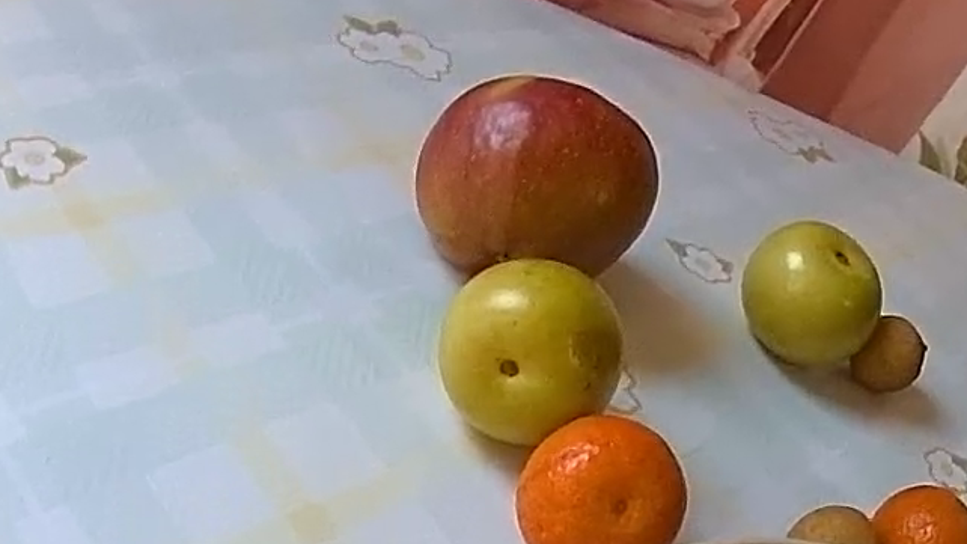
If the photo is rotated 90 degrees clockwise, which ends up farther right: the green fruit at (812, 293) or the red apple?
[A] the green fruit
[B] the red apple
[B] the red apple

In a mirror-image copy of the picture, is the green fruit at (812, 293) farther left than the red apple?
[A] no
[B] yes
[B] yes

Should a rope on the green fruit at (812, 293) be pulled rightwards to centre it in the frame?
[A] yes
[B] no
[B] no

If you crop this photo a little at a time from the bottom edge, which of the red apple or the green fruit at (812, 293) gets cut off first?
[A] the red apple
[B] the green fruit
[B] the green fruit

